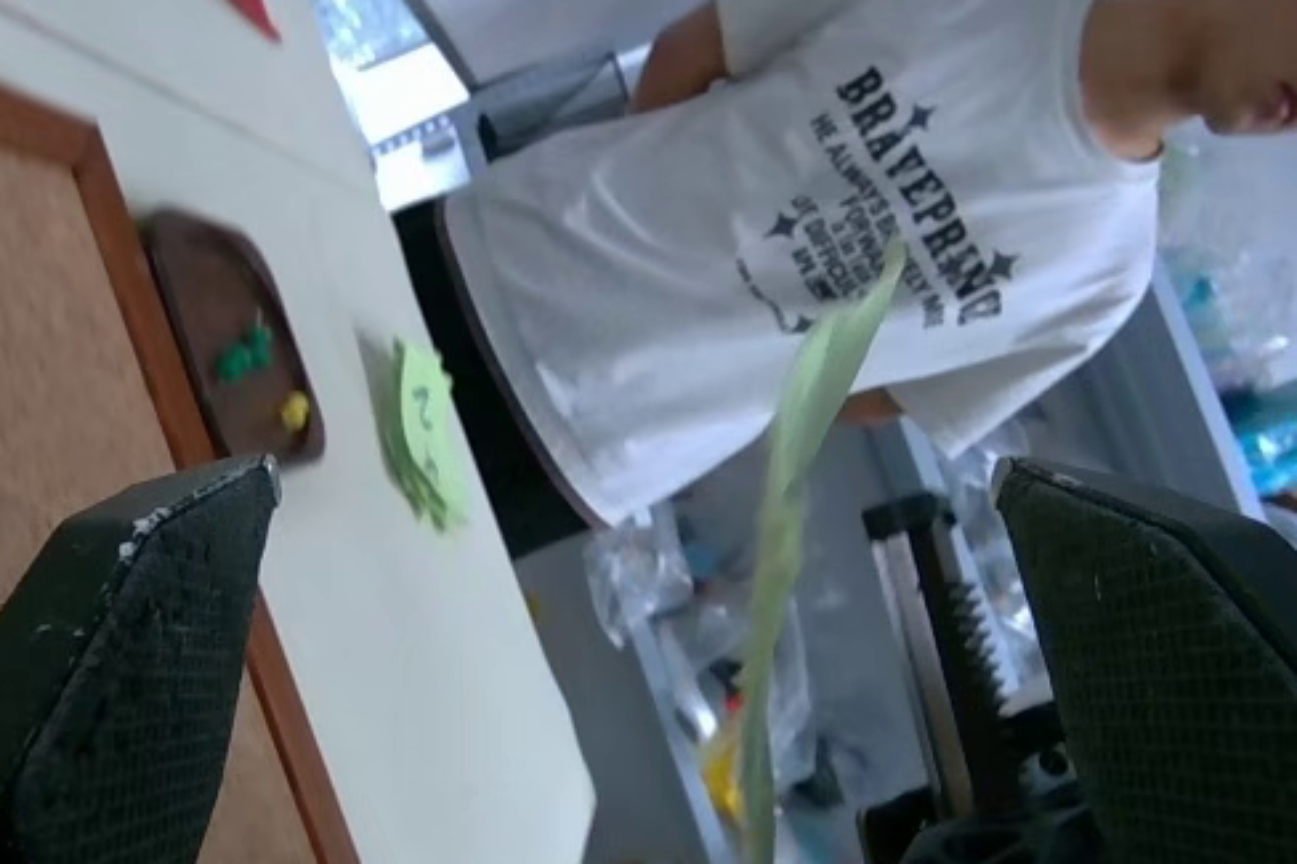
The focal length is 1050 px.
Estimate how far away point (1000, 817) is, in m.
0.147
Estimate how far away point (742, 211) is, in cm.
86.8
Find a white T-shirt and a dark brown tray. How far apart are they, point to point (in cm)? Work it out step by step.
White T-shirt: at (883, 171), depth ≈ 85.6 cm
Dark brown tray: at (190, 267), depth ≈ 32.0 cm
Offset in the image plane ≈ 42.0 cm
Depth offset = 85.6 - 32.0 = 53.6 cm
Total distance = √(offset in the image plane² + depth offset²) = √(42.0² + 53.6²) = 68.1 cm
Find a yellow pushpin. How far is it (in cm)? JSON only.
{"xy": [296, 413], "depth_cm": 36.0}
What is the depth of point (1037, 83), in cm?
84.9
